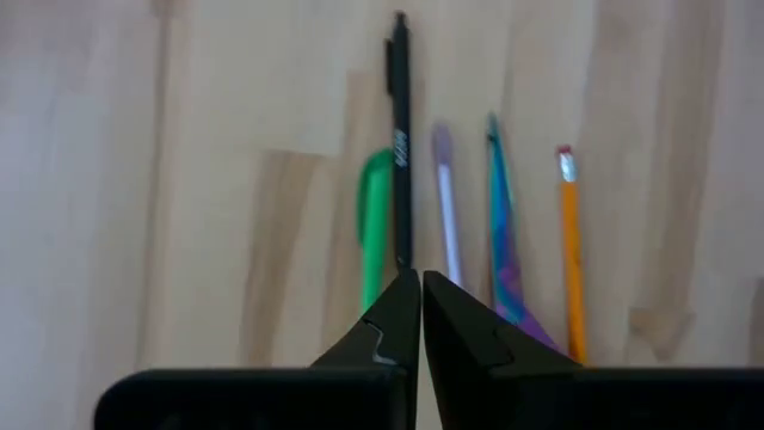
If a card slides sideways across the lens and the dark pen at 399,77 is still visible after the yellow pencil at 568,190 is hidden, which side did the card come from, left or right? Right
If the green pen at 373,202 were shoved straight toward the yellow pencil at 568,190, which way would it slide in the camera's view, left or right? Right
